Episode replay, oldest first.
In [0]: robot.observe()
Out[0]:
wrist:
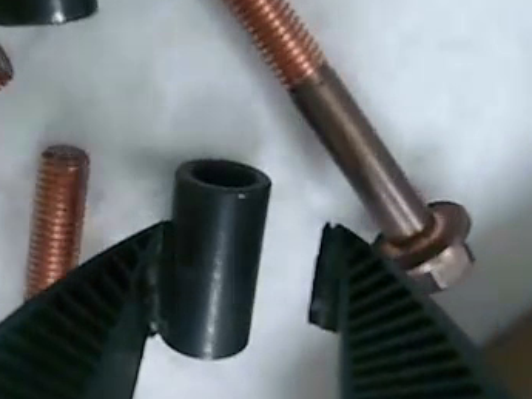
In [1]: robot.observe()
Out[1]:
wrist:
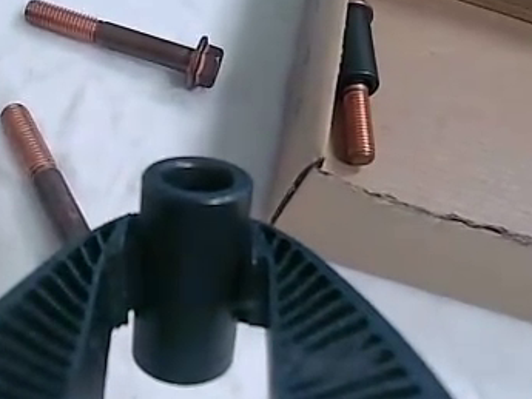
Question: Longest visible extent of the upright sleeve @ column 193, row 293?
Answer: Around 4.2 centimeters

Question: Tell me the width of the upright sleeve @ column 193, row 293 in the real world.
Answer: Around 1.9 centimeters

